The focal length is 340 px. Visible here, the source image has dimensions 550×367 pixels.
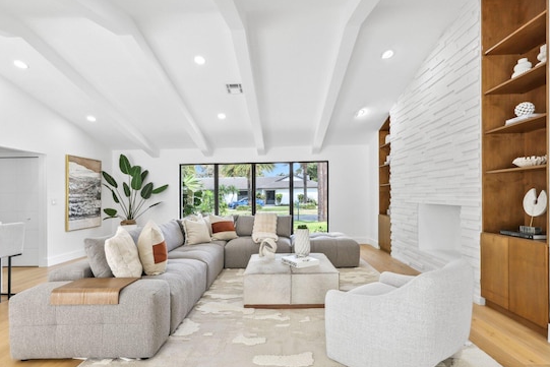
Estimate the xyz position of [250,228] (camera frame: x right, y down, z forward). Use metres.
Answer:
(-0.40, 0.74, 5.60)

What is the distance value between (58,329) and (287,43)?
12.1ft

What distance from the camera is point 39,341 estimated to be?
7.28 ft

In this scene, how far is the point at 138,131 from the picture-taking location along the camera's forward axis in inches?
266

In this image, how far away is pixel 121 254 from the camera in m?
2.65

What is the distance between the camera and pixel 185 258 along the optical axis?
3738 mm

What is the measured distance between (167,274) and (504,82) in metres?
3.49

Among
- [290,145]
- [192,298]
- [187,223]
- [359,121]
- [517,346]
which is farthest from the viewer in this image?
[290,145]

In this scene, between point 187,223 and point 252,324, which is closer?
point 252,324

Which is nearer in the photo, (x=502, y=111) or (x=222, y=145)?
(x=502, y=111)

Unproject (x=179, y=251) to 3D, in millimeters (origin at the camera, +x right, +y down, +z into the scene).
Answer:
(-1185, 848, 4197)

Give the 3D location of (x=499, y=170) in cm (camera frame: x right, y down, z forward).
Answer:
(211, -12, 321)

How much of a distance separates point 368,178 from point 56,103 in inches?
240

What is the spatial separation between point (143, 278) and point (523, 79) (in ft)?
11.9

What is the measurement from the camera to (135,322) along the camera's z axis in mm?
2220

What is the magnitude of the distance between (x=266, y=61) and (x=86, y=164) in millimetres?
4352

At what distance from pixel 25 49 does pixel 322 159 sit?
18.1 ft

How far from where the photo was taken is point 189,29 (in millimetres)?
3954

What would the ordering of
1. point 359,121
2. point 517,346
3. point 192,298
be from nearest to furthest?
1. point 517,346
2. point 192,298
3. point 359,121

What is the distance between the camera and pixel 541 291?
2.63 metres

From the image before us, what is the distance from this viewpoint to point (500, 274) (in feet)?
10.2

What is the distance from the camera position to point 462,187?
12.4ft

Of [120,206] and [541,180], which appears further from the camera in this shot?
[120,206]
